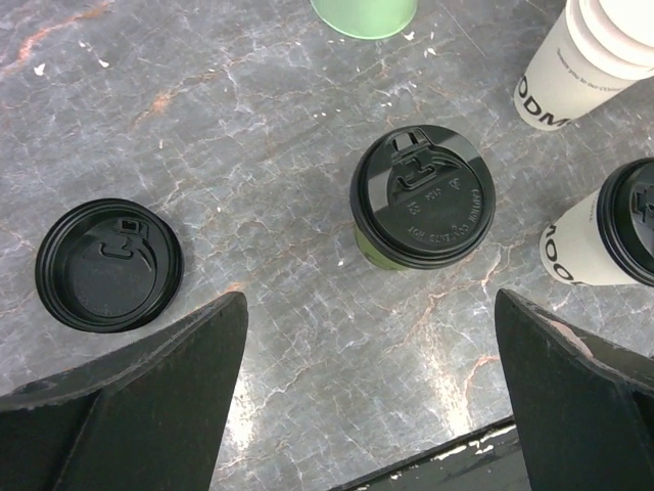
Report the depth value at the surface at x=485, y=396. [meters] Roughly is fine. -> 0.35
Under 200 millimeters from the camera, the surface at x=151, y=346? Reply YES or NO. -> YES
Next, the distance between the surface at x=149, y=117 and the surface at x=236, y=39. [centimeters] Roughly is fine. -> 10
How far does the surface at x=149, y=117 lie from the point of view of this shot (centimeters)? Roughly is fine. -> 38
